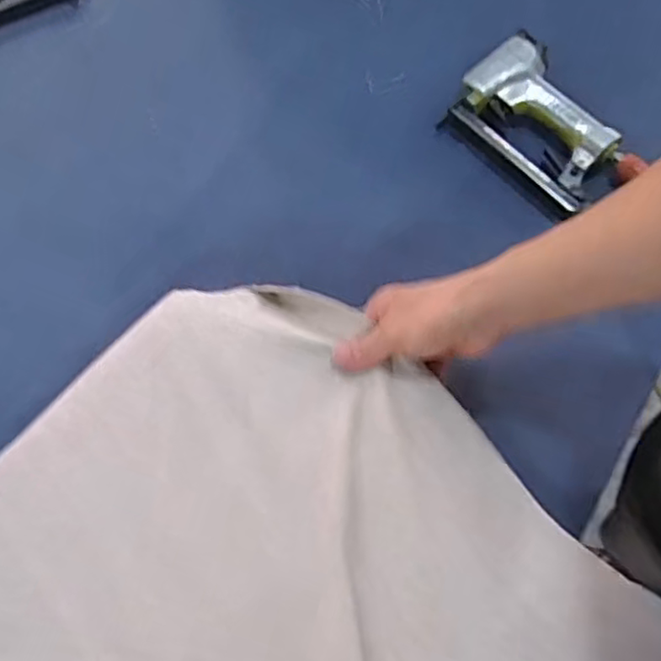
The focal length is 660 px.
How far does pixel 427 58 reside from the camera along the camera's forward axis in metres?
0.790

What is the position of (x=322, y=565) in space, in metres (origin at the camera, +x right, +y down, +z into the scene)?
(-0.006, 0.173, 0.506)

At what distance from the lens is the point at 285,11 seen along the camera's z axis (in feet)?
2.571

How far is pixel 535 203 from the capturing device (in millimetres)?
668

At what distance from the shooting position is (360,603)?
1.635 ft

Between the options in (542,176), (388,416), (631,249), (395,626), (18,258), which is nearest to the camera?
(631,249)

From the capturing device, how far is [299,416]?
0.543 m

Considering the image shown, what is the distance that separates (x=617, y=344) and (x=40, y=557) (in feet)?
1.741

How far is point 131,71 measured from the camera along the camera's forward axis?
791 mm

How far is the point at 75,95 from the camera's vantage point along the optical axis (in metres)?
0.796

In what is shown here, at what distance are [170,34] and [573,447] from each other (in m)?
0.655

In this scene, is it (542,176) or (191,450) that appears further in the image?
(542,176)

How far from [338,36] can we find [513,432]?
0.500 metres

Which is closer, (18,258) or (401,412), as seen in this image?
(401,412)

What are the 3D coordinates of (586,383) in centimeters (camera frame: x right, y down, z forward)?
(23.6, 4.8, 62.8)

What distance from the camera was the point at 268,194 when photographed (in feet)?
2.239

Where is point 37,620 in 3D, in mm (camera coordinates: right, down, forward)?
(-222, 218, 509)

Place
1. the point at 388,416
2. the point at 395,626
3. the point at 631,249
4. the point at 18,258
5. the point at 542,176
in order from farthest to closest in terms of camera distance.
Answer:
the point at 18,258 > the point at 542,176 > the point at 388,416 > the point at 395,626 > the point at 631,249

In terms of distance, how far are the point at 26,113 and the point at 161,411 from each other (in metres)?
0.484

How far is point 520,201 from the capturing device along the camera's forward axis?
0.672 metres

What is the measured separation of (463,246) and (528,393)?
15.2 centimetres

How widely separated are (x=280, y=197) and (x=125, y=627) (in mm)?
413
